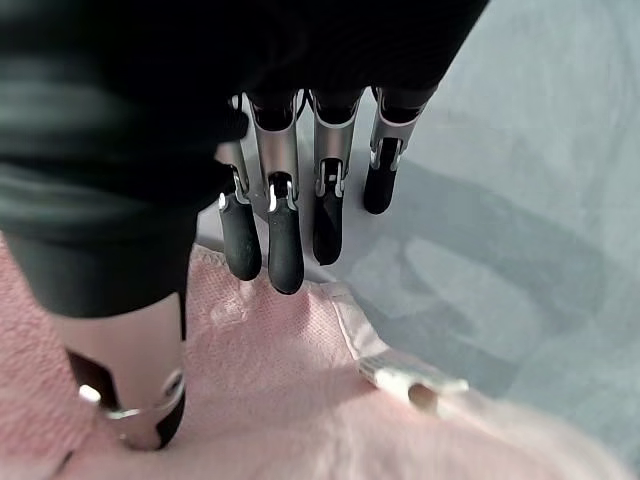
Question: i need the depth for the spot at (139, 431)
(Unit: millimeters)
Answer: 81 mm

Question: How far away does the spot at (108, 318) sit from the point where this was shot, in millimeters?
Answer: 62 mm

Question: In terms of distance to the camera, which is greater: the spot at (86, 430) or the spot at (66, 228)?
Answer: the spot at (86, 430)

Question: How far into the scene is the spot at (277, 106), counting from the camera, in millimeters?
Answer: 107 mm

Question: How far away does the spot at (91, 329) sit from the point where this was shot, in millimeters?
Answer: 62 mm

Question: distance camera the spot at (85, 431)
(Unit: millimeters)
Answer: 101 mm

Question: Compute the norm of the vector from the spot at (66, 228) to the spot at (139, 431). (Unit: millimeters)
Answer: 57 mm

